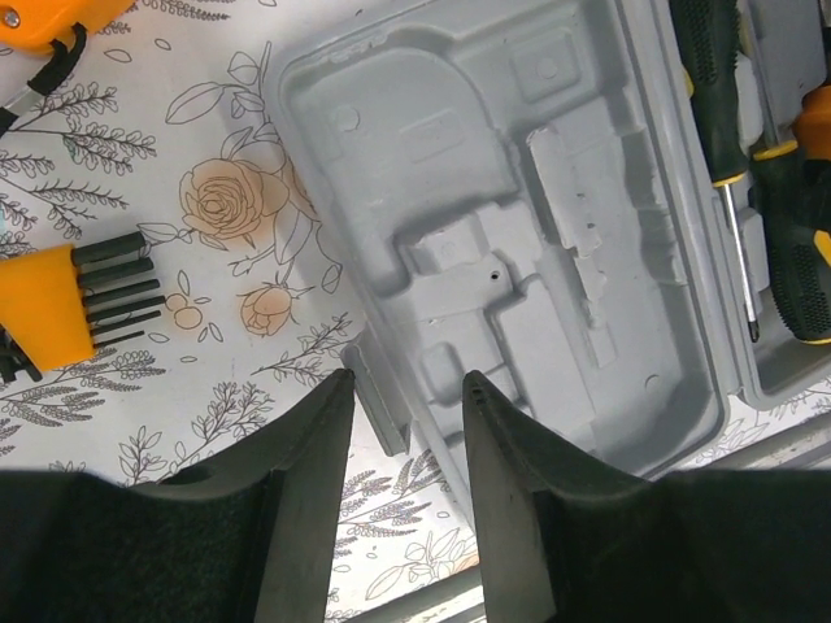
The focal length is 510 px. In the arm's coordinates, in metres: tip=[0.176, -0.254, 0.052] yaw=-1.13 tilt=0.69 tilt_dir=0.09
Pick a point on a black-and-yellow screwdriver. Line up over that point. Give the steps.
Black-and-yellow screwdriver: pixel (705, 25)
Going straight down, the gripper lands at: (376, 342)
Gap right in the picture ≈ 0.107 m
Gap up in the picture ≈ 0.109 m
Picture right, in the arm's axes = (cos(yaw), sin(yaw)) = (cos(-1.13), sin(-1.13)) = (0.427, -0.904)
Picture up, in the arm's axes = (-sin(yaw), cos(yaw)) = (0.904, 0.427)
Move = gap right * picture right + gap up * picture up = 0.107 * (0.427, -0.904) + 0.109 * (0.904, 0.427) = (0.144, -0.050) m
New position = tip + move = (0.176, -0.254) + (0.144, -0.050) = (0.320, -0.304) m
Distance to move = sqrt(0.144^2 + (-0.050)^2) = 0.152 m
Lined up to begin with (within 0.02 m)? 0.152 >= 0.02, so no
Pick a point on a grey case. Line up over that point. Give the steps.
Grey case: pixel (497, 156)
Going straight down, the gripper lands at: (376, 342)
Gap right in the picture ≈ 0.044 m
Gap up in the picture ≈ 0.067 m
Picture right, in the arm's axes = (cos(yaw), sin(yaw)) = (cos(-1.13), sin(-1.13)) = (0.427, -0.904)
Picture up, in the arm's axes = (-sin(yaw), cos(yaw)) = (0.904, 0.427)
Move = gap right * picture right + gap up * picture up = 0.044 * (0.427, -0.904) + 0.067 * (0.904, 0.427) = (0.079, -0.011) m
New position = tip + move = (0.176, -0.254) + (0.079, -0.011) = (0.255, -0.265) m
Distance to move = sqrt(0.079^2 + (-0.011)^2) = 0.080 m
Lined up to begin with (within 0.02 m)? 0.080 >= 0.02, so no
